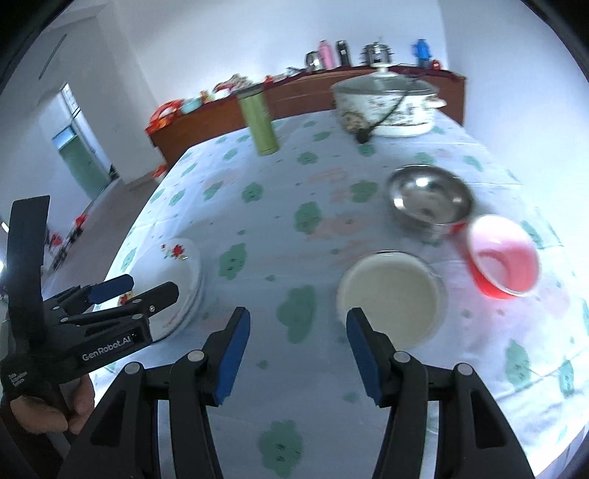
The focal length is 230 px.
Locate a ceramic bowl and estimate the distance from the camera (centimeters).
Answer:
[390, 299], 22.4 centimeters

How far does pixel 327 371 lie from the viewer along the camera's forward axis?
0.206m

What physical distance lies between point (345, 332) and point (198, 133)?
8.650 feet

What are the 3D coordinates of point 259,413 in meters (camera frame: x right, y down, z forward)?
(-0.038, 0.164, 0.190)

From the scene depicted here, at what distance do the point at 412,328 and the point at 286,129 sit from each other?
0.632 metres

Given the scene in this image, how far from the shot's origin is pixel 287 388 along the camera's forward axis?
0.203 m

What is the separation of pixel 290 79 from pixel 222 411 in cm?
237.9

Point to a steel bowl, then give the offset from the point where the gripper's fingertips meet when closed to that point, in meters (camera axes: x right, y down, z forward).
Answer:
(429, 199), offset (0.189, -0.115, 0.150)

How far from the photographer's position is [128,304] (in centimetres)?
11.6

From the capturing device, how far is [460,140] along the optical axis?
41.3cm

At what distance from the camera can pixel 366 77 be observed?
0.433 meters

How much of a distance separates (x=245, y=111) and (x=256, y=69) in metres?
2.218

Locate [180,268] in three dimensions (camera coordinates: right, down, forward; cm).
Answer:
(-18.0, 2.3, 31.9)

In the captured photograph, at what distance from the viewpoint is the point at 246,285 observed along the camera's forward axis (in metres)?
0.296

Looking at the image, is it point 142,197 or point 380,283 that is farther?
point 142,197

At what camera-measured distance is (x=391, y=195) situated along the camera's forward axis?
269 millimetres

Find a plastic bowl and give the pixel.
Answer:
(502,255)

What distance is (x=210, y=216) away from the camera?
0.419m

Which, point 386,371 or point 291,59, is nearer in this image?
point 386,371
